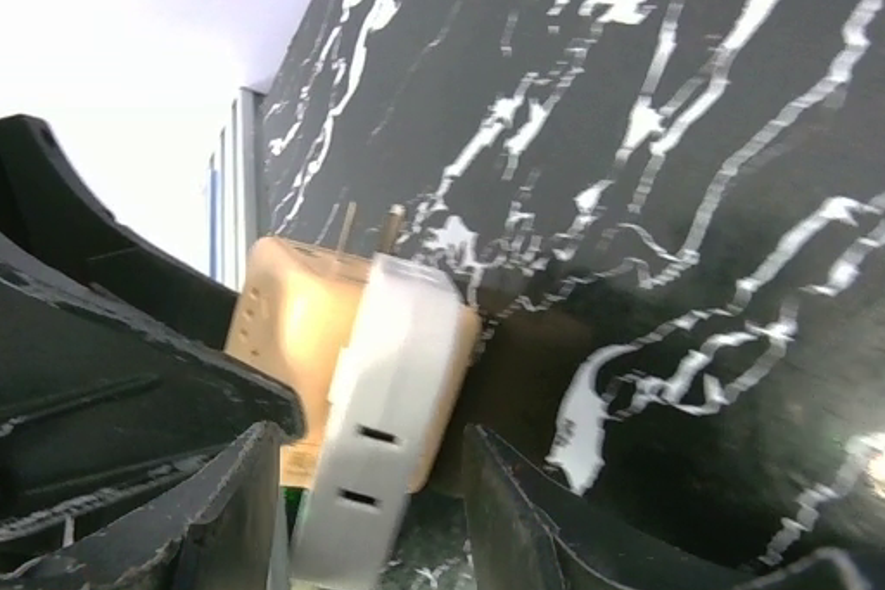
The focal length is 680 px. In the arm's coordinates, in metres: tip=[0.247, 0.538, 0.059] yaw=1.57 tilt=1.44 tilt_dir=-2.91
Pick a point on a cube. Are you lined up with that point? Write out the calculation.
Cube: at (270, 317)
Spot straight below the gripper: (384, 440)
Error right in the picture ~ -0.028 m
Error up in the picture ~ 0.039 m
Picture right, in the arm's axes = (cos(yaw), sin(yaw)) = (cos(1.57), sin(1.57)) = (0.001, 1.000)
Picture up, in the arm's axes = (-sin(yaw), cos(yaw)) = (-1.000, 0.001)
Move = error right * picture right + error up * picture up = -0.028 * (0.001, 1.000) + 0.039 * (-1.000, 0.001) = (-0.039, -0.028) m
Target = tip + move = (0.247, 0.538) + (-0.039, -0.028) = (0.208, 0.510) m
Length of the move = sqrt((-0.039)**2 + (-0.028)**2) = 0.048 m
Lined up (within 0.02 m)? 0.048 >= 0.02, so no
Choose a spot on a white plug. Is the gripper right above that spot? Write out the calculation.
White plug: at (379, 412)
Spot straight below the gripper: (384, 440)
Error right in the picture ~ 0.001 m
Error up in the picture ~ 0.005 m
Picture right, in the arm's axes = (cos(yaw), sin(yaw)) = (cos(1.57), sin(1.57)) = (0.001, 1.000)
Picture up, in the arm's axes = (-sin(yaw), cos(yaw)) = (-1.000, 0.001)
Move = error right * picture right + error up * picture up = 0.001 * (0.001, 1.000) + 0.005 * (-1.000, 0.001) = (-0.005, 0.001) m
Target = tip + move = (0.247, 0.538) + (-0.005, 0.001) = (0.242, 0.539) m
Length of the move = sqrt((-0.005)**2 + 0.001**2) = 0.005 m
Lined up (within 0.02 m)? 0.005 < 0.02, so yes
